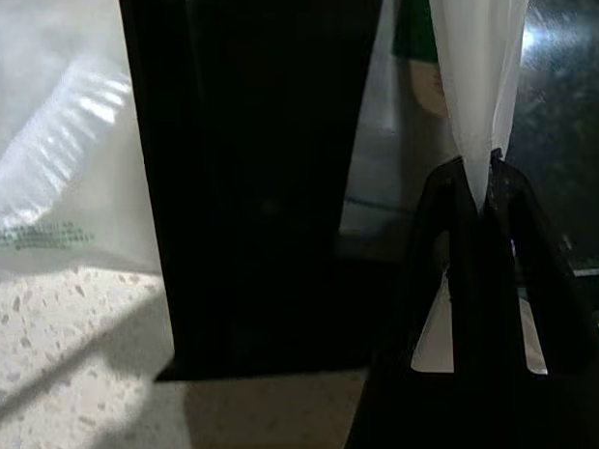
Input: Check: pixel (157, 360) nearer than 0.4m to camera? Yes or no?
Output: Yes
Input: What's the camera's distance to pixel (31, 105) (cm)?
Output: 19.6cm
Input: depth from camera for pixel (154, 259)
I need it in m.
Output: 0.204m
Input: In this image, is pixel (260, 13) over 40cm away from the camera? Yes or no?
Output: No
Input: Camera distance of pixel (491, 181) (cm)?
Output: 11.3cm
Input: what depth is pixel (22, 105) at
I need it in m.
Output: 0.196m
